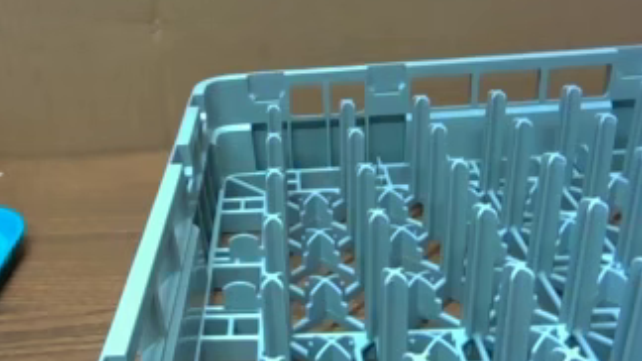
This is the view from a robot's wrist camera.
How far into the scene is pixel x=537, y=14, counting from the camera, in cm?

58.7 centimeters

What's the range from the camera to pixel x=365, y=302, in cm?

37.0 centimeters

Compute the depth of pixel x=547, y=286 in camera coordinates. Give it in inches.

15.6 inches

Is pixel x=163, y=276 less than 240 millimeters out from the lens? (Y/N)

N

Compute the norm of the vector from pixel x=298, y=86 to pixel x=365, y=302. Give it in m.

0.204 meters

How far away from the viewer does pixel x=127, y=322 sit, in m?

0.243 meters

